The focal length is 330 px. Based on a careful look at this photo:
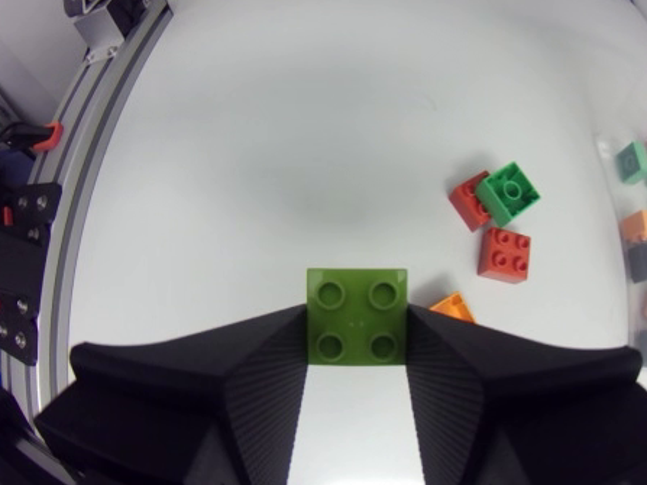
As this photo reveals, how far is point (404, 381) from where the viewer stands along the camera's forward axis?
0.198 metres

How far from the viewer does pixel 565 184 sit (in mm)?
225

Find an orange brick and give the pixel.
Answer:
(452,307)

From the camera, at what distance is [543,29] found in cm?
28.3

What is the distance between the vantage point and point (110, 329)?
0.223 m

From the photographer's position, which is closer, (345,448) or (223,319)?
(345,448)

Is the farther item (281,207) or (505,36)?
(505,36)

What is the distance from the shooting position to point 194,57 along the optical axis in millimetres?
299

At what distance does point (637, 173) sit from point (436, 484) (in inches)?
11.11

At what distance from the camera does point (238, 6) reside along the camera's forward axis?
323 mm

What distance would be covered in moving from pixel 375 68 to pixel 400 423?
0.959ft

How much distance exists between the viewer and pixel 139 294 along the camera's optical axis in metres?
0.230

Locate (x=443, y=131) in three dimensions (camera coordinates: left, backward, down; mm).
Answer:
(-97, -247, -92)

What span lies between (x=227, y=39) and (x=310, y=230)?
24.5 centimetres

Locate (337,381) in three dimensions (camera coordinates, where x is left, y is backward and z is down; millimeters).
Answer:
(-8, -202, 91)

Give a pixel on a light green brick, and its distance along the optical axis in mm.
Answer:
(356,317), 99 mm

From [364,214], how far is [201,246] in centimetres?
12.2

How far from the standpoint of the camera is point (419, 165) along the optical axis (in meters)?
0.239

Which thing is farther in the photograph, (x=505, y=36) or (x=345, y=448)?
(x=505, y=36)
